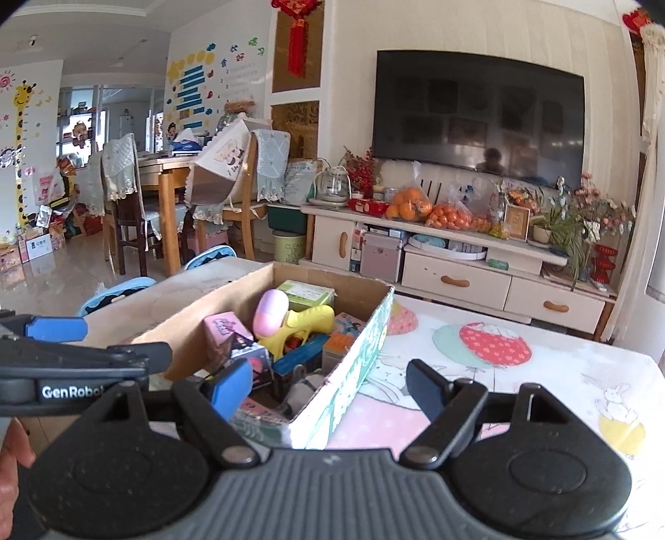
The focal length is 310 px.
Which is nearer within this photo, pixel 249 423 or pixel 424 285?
pixel 249 423

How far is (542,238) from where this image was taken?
4.131 ft

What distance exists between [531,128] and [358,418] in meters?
1.595

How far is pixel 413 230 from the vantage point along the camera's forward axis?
4.436 feet

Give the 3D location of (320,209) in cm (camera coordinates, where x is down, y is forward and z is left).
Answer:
(-42.0, 155.5, 5.2)

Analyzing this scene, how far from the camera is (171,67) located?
2011 mm

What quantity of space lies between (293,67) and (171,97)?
1.353 metres

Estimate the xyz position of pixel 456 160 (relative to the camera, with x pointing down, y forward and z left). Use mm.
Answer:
(-668, 1390, -649)

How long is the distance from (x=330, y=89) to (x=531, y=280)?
1.542 metres

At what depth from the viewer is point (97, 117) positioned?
8.401 feet

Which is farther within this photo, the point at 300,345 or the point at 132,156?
the point at 132,156

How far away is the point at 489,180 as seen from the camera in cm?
137.0

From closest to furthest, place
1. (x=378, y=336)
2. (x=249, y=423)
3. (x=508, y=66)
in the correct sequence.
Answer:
(x=249, y=423)
(x=378, y=336)
(x=508, y=66)

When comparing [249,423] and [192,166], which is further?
[192,166]

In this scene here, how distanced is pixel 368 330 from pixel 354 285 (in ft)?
0.460

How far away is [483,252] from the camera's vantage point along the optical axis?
131.5 centimetres

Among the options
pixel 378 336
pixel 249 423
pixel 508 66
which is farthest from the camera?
pixel 508 66

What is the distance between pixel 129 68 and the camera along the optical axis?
7.809 feet

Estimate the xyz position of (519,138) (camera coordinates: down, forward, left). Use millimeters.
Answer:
(-762, 1198, -948)

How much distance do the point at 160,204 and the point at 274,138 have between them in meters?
0.734

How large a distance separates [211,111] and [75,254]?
1.800 metres

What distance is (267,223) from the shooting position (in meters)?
1.982

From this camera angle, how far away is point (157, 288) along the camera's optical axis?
629mm
